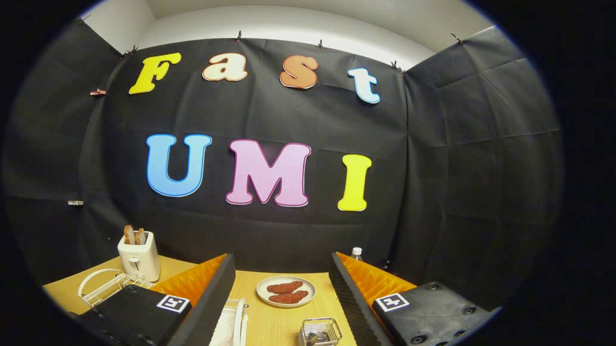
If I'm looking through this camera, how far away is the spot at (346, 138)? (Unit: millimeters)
about 891 millimeters

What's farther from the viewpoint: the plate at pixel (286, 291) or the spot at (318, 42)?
the spot at (318, 42)

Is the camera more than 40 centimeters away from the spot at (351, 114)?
yes

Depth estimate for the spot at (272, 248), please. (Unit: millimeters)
about 748 millimeters

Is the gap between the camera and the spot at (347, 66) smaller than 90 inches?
yes

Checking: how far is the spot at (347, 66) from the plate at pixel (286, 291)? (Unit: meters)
about 1.252 meters

